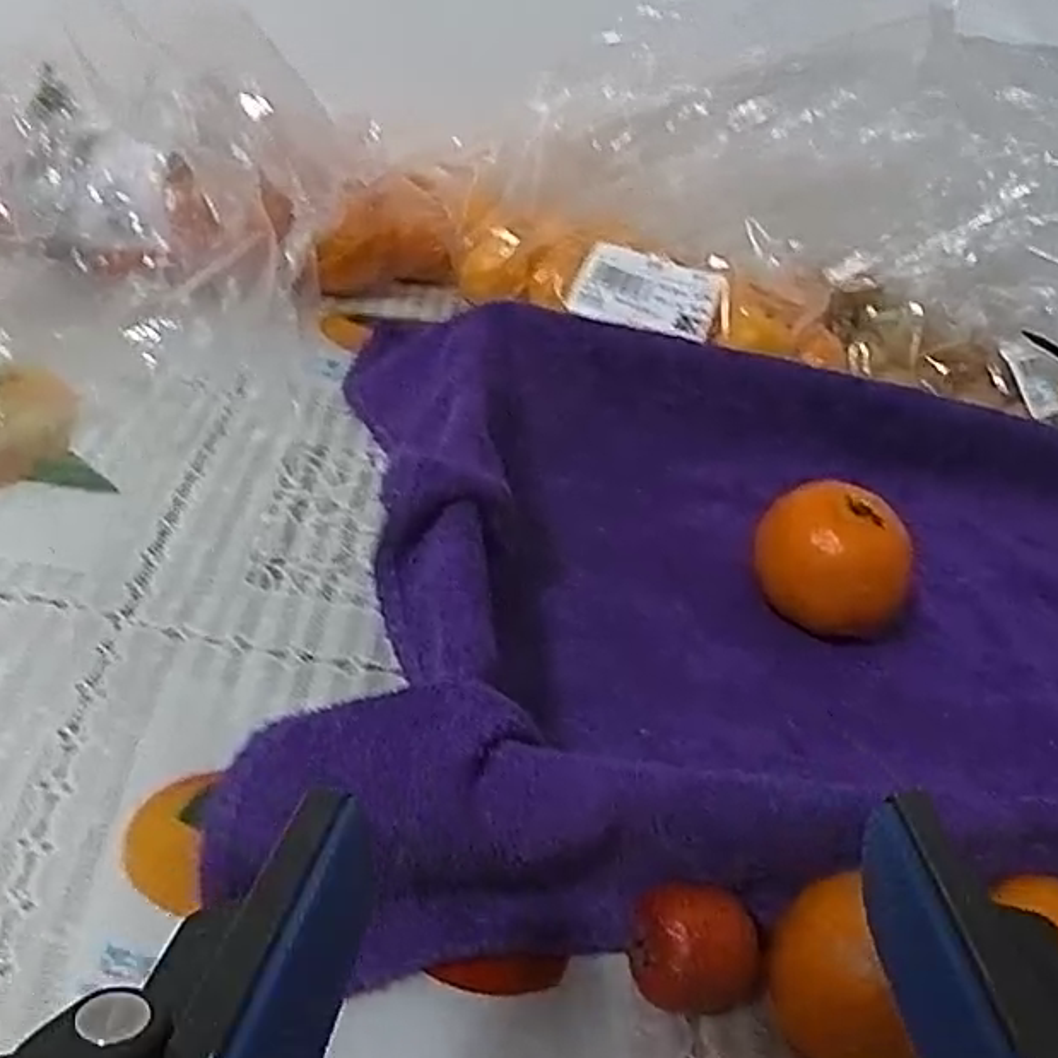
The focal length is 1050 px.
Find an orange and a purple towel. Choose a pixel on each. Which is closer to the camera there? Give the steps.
Orange: at (829, 556), depth ≈ 26.6 cm
Purple towel: at (535, 749), depth ≈ 17.2 cm
Comparison: 17.2 < 26.6
Answer: purple towel
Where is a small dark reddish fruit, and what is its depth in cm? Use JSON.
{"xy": [698, 942], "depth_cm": 17.0}
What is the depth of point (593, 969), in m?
0.180
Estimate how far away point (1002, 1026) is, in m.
0.078
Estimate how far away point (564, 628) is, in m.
0.258
